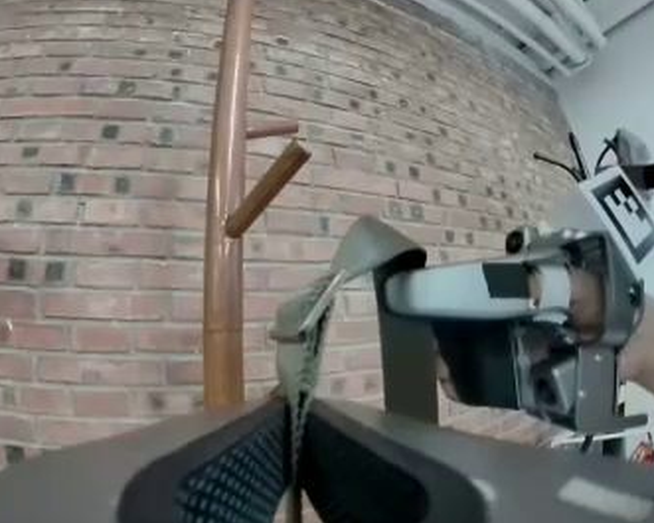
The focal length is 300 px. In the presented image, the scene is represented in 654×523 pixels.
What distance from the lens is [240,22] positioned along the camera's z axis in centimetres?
27.7

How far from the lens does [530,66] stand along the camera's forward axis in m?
1.514

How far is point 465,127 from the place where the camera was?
96.8 cm

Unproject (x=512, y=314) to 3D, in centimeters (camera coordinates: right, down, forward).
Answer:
(9.3, 2.7, 13.8)

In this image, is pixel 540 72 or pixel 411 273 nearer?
pixel 411 273

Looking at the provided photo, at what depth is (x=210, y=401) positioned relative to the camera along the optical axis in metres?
0.203

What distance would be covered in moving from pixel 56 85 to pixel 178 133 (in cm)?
31.8

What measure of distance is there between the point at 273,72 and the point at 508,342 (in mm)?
765

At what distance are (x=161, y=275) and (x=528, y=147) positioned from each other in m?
1.498

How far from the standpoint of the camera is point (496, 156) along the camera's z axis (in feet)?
3.353

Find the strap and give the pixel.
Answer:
[295,435]

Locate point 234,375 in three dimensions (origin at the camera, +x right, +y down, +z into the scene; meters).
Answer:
(-0.070, 0.088, 0.212)

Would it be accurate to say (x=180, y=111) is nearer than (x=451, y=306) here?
No

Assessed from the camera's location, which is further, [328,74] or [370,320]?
[328,74]

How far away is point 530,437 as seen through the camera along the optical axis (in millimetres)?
860

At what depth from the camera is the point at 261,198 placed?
21.0 cm

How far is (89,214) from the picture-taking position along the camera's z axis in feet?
1.470

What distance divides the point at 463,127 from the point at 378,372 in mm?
866
